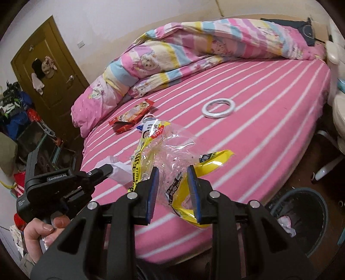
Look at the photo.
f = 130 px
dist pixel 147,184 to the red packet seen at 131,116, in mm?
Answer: 453
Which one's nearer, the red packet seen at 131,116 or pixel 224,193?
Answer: pixel 224,193
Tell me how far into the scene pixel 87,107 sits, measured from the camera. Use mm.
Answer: 633
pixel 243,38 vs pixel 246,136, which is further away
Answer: pixel 243,38
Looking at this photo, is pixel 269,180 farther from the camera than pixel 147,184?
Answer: Yes
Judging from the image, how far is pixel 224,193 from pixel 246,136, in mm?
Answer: 138
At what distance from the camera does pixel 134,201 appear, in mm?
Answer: 70
